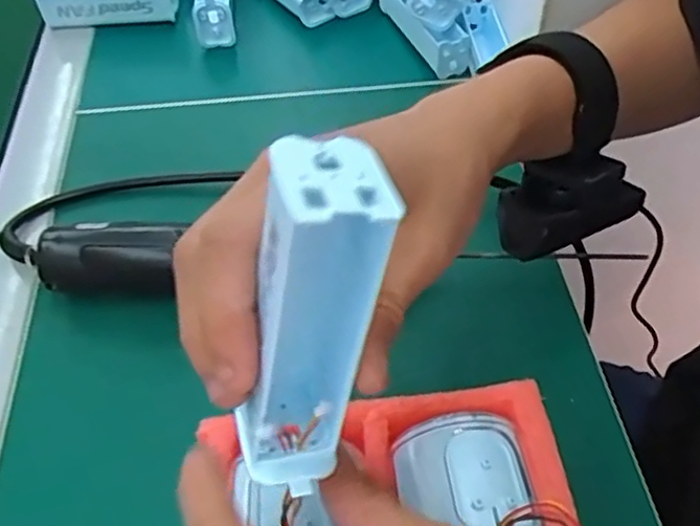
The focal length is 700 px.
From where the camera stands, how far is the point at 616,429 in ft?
1.10

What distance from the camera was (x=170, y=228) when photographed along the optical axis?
0.38 metres

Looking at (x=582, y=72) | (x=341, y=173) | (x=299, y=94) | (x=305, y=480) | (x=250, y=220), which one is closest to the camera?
(x=341, y=173)

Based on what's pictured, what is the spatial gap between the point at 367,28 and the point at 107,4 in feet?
0.68

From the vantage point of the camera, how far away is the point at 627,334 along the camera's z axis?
538mm

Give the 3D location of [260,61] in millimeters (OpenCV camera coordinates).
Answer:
(-69, -156, 542)

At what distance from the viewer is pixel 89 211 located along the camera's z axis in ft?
1.46

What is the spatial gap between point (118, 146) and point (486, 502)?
1.225 feet

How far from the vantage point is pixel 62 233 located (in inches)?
14.88

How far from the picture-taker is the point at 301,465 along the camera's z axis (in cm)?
21.0

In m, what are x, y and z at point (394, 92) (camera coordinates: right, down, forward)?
(0.033, -0.125, 0.511)

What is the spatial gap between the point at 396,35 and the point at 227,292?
44.0cm

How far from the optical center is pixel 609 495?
0.32 meters

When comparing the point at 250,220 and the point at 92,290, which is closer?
the point at 250,220

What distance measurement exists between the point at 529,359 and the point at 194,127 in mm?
296

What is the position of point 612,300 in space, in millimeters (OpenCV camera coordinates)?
(206, 29, 537)

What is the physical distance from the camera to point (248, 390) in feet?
0.62

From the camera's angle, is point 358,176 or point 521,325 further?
point 521,325

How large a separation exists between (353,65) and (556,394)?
0.31 metres

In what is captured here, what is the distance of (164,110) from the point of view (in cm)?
50.6

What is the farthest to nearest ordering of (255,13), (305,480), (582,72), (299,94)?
(255,13)
(299,94)
(582,72)
(305,480)

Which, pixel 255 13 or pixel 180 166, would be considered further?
pixel 255 13

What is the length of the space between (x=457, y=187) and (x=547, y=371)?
0.535 ft
